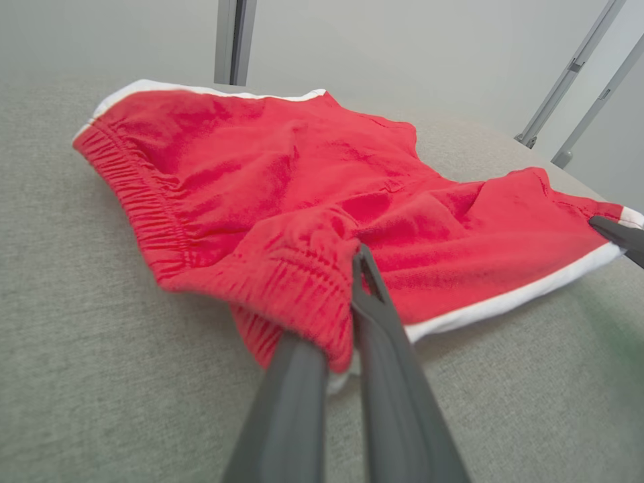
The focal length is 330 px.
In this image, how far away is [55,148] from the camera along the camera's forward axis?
19.8 cm

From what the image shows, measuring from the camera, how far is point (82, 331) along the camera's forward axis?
0.134 metres

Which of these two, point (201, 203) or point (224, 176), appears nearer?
point (201, 203)

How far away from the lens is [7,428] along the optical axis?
0.109m

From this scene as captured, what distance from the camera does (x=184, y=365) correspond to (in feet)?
0.445

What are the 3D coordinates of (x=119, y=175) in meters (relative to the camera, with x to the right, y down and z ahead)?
(-0.101, -0.033, 0.170)

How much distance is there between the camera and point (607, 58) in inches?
37.27

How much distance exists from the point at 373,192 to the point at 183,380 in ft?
0.473

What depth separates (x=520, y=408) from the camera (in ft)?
0.534

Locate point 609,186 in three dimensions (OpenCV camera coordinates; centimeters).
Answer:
(99.6, -19.1, 103.4)

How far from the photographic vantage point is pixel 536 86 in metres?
0.970

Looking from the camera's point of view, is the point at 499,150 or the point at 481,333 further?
the point at 499,150

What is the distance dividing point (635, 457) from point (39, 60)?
81.9 cm

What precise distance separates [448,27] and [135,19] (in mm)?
642

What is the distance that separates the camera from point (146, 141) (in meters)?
0.186

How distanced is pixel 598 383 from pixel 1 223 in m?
0.333

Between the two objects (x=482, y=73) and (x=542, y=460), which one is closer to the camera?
(x=542, y=460)
